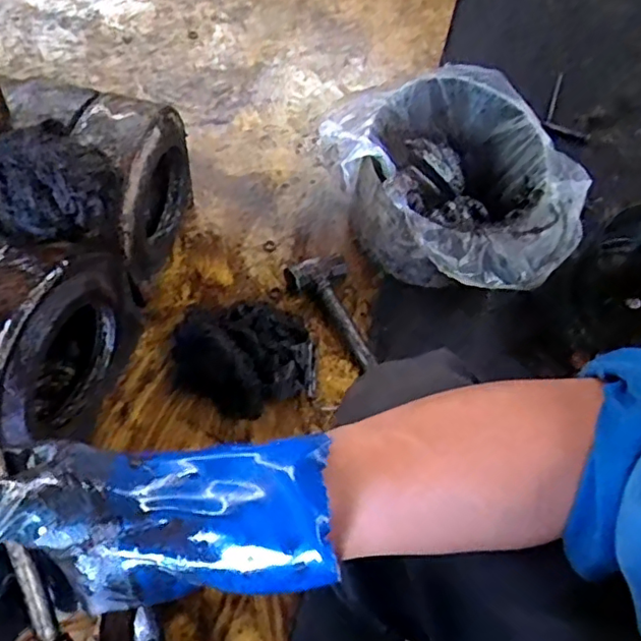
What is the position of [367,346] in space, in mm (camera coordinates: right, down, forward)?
(73, 40, 920)

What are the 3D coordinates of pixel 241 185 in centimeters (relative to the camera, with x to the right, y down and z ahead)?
(-14.2, -24.2, 107.9)

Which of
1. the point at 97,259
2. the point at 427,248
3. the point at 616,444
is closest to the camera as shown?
the point at 616,444

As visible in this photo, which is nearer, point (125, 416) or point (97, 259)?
point (97, 259)

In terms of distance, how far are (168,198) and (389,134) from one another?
37.2 centimetres

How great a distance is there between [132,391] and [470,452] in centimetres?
68.0

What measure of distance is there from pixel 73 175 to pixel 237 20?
0.79 meters

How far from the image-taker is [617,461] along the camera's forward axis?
1.019 ft

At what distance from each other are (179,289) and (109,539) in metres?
0.73

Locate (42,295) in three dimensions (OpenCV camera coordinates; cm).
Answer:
(-29.4, -2.6, 63.4)

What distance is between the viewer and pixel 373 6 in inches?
52.30

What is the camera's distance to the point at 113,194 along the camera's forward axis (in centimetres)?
75.8

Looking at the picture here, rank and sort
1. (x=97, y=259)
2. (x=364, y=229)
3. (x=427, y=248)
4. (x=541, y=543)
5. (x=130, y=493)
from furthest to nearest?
(x=364, y=229) > (x=427, y=248) > (x=97, y=259) > (x=541, y=543) > (x=130, y=493)

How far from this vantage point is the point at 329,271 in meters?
0.97

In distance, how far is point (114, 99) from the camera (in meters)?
0.82

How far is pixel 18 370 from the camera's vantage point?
0.62m

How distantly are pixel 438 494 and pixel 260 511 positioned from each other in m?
0.10

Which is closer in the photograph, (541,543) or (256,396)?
(541,543)

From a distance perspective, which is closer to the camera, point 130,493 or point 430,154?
point 130,493

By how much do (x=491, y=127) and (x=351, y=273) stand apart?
335 millimetres

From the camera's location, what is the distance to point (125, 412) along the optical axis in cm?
88.2

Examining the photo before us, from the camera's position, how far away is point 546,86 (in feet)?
3.99

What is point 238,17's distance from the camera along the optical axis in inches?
51.20
